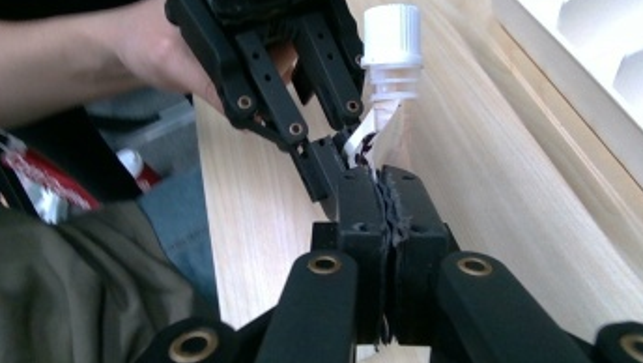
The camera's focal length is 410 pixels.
How do the surface at [434, 335] and the surface at [107, 302] compare, which is closer to the camera?
The surface at [434, 335].
Tell me how far into the scene the surface at [520, 15] sits, measured from the camera. Round it.
24 centimetres.
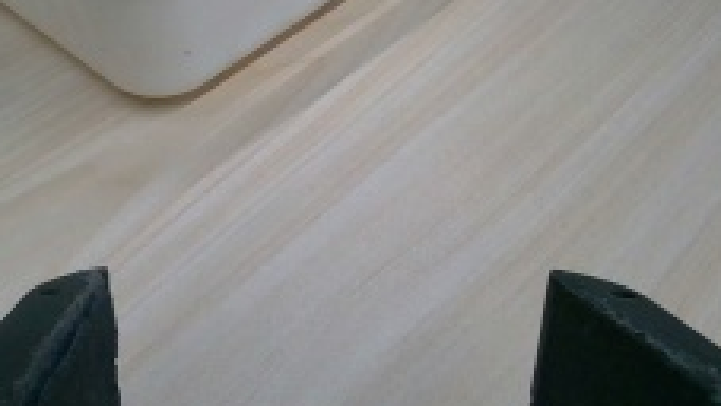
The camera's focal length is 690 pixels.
How do the surface at [471, 30] and the surface at [570, 315] compare, which is closer to the camera?
The surface at [570, 315].
Tell me how far into the scene the surface at [525, 255] sits, measured from the camera. Round it.
20 centimetres.
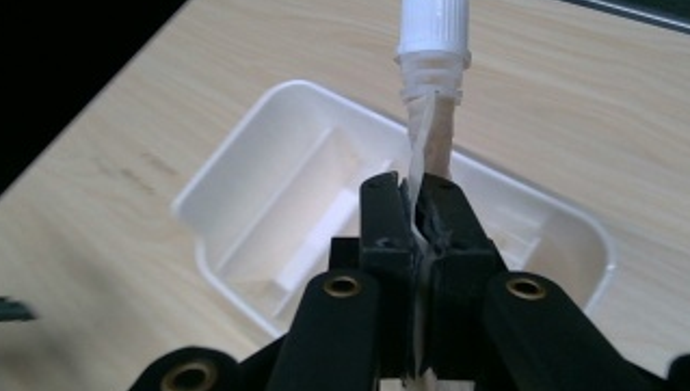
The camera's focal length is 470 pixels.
How do the surface at [251, 307] and the surface at [321, 70] compare, which is closer to the camera?
The surface at [251, 307].
Tell me how far into the scene the surface at [658, 201] sits, measured from the camera. Round it.
31 centimetres.
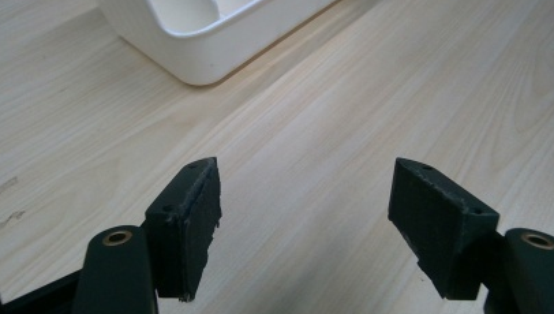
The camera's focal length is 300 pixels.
How do the surface at [183, 258] and the surface at [273, 216] compare, which is closer to the camera?
The surface at [183, 258].
Tell me how far into the scene the surface at [194, 63] sits, measured from the camera. Round it.
20 centimetres.
